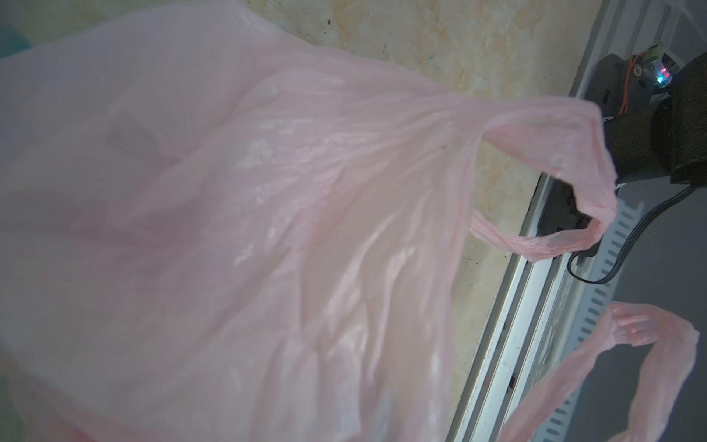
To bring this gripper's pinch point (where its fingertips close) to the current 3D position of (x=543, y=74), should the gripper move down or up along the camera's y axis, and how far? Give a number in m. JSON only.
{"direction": "up", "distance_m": 0.209}

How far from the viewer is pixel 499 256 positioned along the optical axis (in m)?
0.259

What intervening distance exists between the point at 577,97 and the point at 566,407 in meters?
0.319

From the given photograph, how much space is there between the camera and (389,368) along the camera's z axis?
0.644 feet

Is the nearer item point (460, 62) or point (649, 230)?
point (460, 62)

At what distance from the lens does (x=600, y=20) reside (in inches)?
10.79

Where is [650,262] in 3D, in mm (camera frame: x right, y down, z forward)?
(343, 33, 291)

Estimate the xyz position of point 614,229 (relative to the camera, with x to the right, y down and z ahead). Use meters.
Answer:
(0.287, -0.004, 0.279)

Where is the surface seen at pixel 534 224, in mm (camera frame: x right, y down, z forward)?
(184, -9, 264)

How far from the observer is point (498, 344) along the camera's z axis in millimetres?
261

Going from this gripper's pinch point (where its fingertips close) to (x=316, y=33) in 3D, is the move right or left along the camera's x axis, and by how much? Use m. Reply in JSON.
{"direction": "left", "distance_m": 0.039}

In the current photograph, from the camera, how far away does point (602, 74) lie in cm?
26.8

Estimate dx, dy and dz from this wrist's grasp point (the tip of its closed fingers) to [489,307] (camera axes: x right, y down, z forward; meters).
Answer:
(0.134, 0.022, 0.163)

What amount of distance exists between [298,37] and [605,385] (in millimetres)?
470

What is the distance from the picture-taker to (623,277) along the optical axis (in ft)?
0.935

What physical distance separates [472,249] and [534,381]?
15.3cm

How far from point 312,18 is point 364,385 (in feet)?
0.870

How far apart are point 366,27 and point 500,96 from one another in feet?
0.484

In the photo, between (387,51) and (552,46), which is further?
(552,46)

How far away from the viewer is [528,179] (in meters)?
0.264

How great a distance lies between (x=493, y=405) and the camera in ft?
0.850

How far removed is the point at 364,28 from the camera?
226 millimetres

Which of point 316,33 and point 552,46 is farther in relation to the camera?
point 552,46

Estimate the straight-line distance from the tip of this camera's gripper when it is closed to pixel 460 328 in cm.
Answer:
19.2

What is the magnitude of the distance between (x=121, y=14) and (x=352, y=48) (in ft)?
0.588
